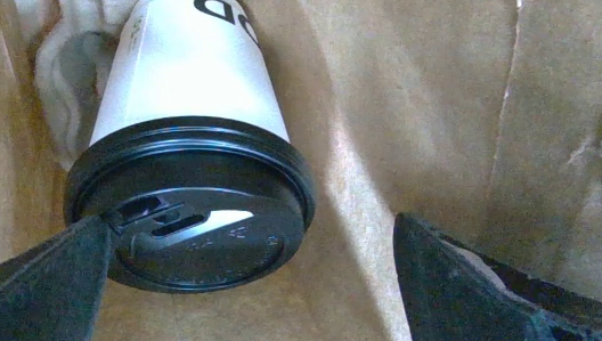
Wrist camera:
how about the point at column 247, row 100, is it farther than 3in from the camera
Yep.

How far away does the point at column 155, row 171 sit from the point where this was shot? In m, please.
Approximately 0.138m.

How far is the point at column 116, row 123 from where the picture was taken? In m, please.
Approximately 0.150m.

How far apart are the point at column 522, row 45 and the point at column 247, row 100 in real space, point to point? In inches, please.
Approximately 3.6in.

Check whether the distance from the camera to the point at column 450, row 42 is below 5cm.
Nope.

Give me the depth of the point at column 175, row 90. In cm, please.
Approximately 15.9cm.

